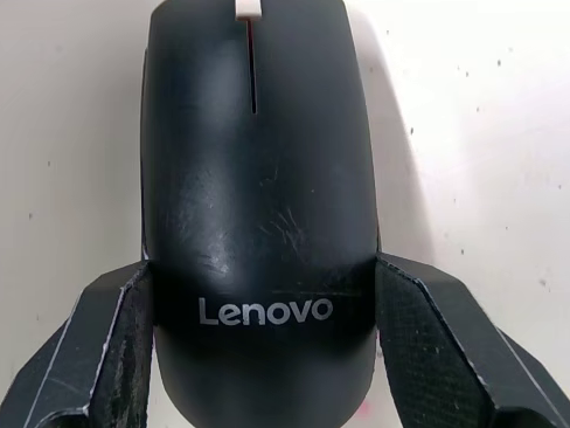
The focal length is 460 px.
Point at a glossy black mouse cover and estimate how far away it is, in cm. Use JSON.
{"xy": [258, 178], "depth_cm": 9.3}
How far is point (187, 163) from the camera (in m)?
0.098
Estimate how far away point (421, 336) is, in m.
0.074
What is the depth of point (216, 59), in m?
0.103
